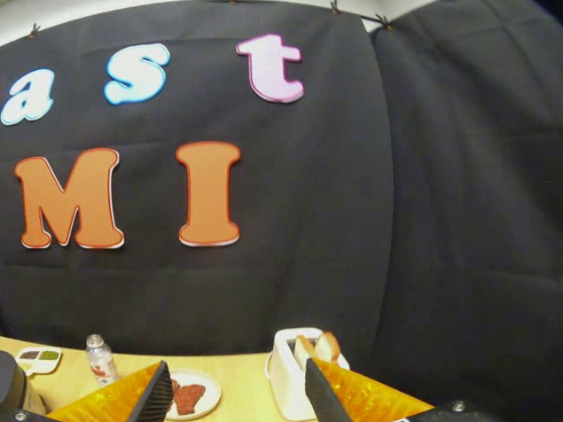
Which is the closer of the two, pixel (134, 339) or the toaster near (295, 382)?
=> The toaster near (295, 382).
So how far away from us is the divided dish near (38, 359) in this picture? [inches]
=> 19.9 inches.
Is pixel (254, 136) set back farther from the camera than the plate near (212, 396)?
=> Yes.
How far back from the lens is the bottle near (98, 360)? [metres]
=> 0.448 metres.
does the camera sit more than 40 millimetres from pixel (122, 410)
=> Yes.
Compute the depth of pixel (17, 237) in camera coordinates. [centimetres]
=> 60.6 centimetres.
